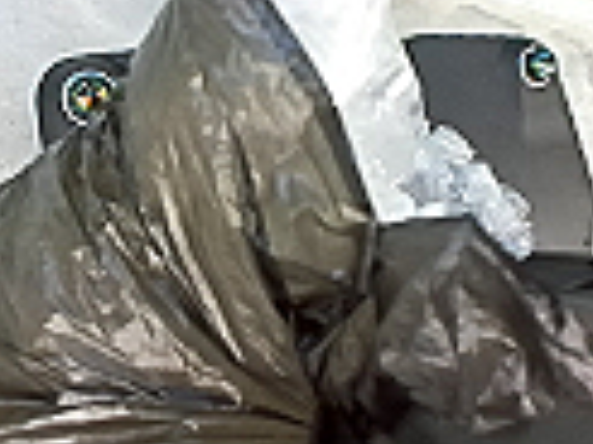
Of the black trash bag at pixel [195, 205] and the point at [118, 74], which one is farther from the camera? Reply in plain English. That would be the point at [118, 74].
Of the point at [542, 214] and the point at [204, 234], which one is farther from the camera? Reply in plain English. That would be the point at [542, 214].
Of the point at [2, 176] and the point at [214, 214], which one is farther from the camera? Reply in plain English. That would be the point at [2, 176].
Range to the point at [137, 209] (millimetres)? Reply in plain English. Estimated at 129 mm.
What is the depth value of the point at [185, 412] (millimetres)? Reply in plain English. Maybe 123 mm.
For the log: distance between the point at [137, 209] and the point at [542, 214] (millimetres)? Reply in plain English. Estimated: 548 mm.
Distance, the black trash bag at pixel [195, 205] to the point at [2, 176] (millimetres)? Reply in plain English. About 626 mm.
